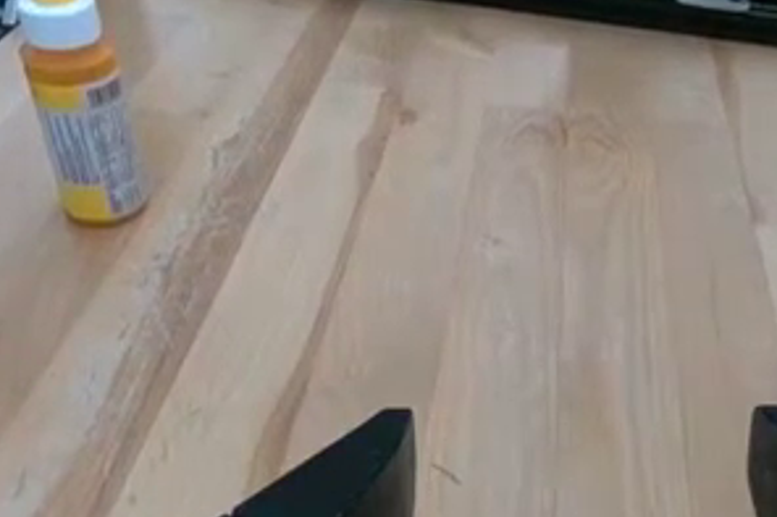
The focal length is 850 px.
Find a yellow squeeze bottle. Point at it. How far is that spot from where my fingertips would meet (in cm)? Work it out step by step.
Where the fingertips would meet: at (580, 443), depth ≈ 10.9 cm
Yellow squeeze bottle: at (82, 87), depth ≈ 32.5 cm
Ahead = object depth - fingertip depth = 32.5 - 10.9 = 21.6 cm
Right of the fingertips ≈ -17.1 cm
Down from the fingertips ≈ -10.0 cm
Distance = sqrt(ahead^2 + right^2 + down^2) = sqrt(21.6^2 + (-17.1)^2 + (-10.0)^2) = 29.3 cm
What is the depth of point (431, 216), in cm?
39.8
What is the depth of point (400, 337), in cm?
33.7
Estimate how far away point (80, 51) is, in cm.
31.8
